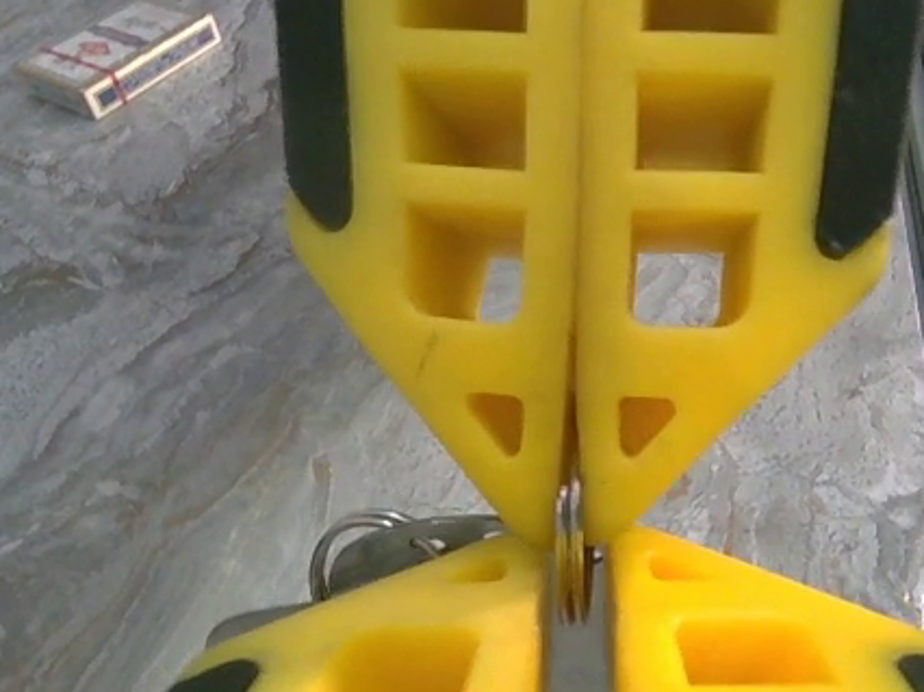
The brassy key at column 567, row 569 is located 0.014 m from the end effector's fingertips.
